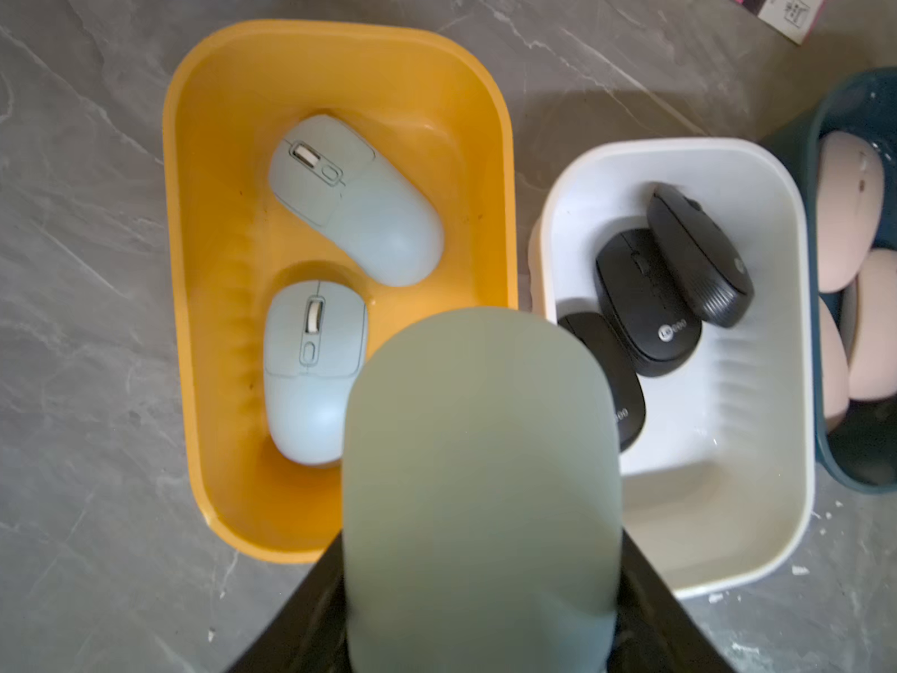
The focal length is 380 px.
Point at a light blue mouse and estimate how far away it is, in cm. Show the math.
Location: (336, 183)
Endpoints: (329, 239), (391, 164)
Size in pixels = √((391 − 329)² + (239 − 164)²) = 97 px
True size ≈ 5.4 cm
Depth = focal length × true size ÷ size in pixels = 380 × 5.4 ÷ 97 = 21.2 cm
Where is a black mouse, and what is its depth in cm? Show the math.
Location: (587, 326)
Endpoints: (579, 312), (639, 434)
Size in pixels = √((639 − 579)² + (434 − 312)²) = 136 px
True size ≈ 8.4 cm
Depth = focal length × true size ÷ size in pixels = 380 × 8.4 ÷ 136 = 23.5 cm
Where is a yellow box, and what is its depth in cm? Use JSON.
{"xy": [396, 80], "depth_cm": 21.1}
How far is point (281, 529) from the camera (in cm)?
20.1
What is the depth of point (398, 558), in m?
0.06
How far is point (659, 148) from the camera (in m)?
0.21
